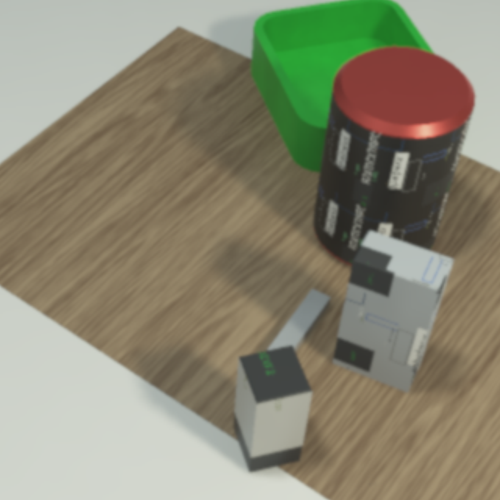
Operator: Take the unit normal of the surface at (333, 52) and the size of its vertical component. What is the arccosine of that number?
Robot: 1 deg
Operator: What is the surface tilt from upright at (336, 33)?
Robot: 1 deg
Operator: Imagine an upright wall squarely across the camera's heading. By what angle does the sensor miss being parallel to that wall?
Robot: 47 deg
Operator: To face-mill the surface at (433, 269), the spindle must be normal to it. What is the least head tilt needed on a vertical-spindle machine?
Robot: 0 deg
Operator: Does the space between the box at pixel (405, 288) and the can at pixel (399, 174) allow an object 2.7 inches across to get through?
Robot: nope
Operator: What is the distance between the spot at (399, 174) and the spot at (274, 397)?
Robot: 5.8 inches
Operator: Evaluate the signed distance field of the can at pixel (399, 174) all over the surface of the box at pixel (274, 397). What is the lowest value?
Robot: 4.4 inches
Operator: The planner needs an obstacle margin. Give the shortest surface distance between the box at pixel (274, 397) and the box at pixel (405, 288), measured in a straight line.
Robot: 1.8 inches
